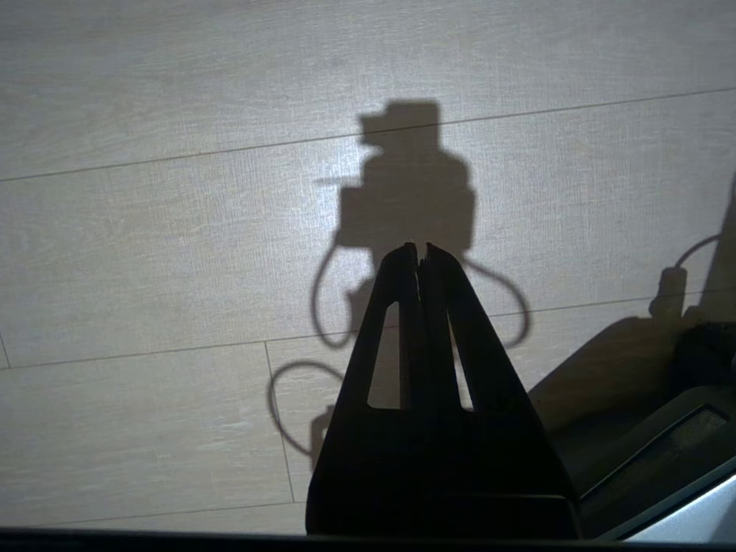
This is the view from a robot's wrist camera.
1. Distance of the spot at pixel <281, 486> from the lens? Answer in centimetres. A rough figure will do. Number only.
58
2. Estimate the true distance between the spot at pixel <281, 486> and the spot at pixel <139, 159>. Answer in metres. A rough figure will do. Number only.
0.39
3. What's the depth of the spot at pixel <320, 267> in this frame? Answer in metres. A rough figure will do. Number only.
0.52
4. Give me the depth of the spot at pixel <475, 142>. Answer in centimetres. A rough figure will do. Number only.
50
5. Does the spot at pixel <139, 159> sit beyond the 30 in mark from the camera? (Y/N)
N.
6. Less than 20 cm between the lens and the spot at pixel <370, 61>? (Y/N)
N.
